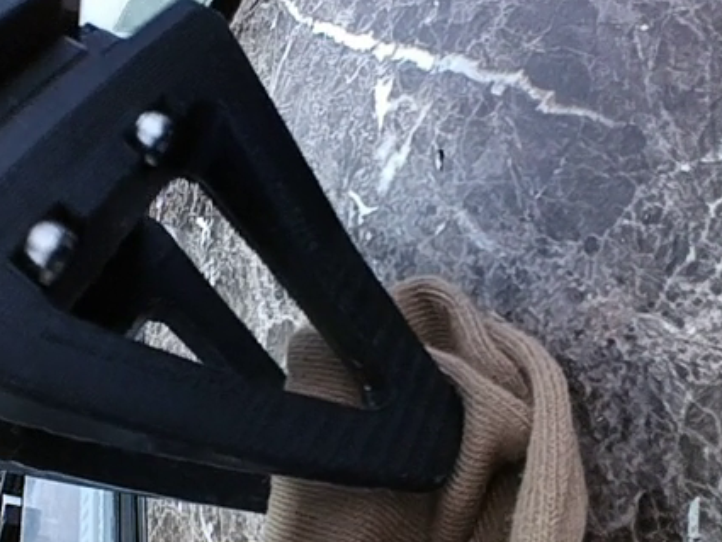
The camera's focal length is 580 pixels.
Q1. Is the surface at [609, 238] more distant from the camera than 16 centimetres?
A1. no

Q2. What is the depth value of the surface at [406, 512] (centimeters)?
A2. Close to 8.7 centimetres.

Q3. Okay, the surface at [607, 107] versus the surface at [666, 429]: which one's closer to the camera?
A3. The nearer one is the surface at [666, 429].

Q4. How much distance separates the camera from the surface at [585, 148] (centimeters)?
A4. Somewhere near 10.4 centimetres.

